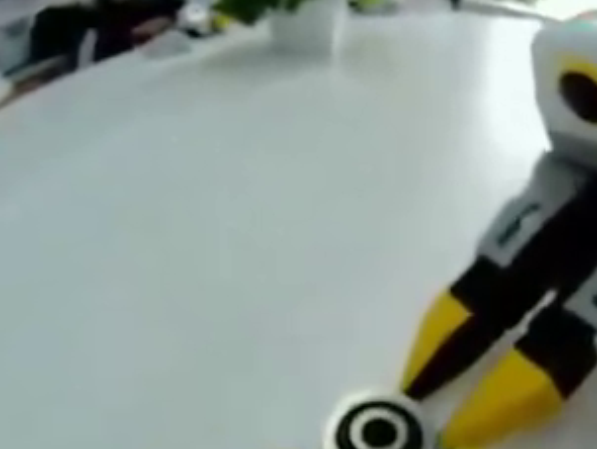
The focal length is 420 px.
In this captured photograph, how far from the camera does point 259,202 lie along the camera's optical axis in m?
0.302

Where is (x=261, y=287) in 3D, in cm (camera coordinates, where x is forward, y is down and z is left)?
(22.7, 3.4, 2.0)

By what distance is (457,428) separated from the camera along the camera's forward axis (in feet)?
0.412

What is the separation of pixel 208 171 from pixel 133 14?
1918 mm

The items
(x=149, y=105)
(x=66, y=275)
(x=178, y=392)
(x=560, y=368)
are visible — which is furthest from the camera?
(x=149, y=105)

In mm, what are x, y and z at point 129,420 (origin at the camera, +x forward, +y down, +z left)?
(162, 84, 79)

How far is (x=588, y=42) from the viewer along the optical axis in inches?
4.02

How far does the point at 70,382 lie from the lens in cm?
17.9

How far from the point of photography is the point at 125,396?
173 mm

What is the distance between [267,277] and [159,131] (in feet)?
0.960

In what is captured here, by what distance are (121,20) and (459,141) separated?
199.3 centimetres

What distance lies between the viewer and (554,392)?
0.110 m

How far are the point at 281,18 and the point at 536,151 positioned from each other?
1.720 ft

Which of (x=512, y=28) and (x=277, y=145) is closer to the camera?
(x=277, y=145)

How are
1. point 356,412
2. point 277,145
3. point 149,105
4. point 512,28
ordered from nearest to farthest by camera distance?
point 356,412 < point 277,145 < point 149,105 < point 512,28

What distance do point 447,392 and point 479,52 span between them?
31.69 inches

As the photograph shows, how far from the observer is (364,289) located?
21.9 centimetres

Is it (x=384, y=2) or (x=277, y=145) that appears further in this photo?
(x=384, y=2)

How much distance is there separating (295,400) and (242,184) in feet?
0.641

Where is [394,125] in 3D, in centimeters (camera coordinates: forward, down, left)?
(41.2, -10.2, -9.5)

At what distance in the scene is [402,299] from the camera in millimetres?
211

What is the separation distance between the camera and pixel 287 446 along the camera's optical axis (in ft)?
0.489

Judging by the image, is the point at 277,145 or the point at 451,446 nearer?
the point at 451,446
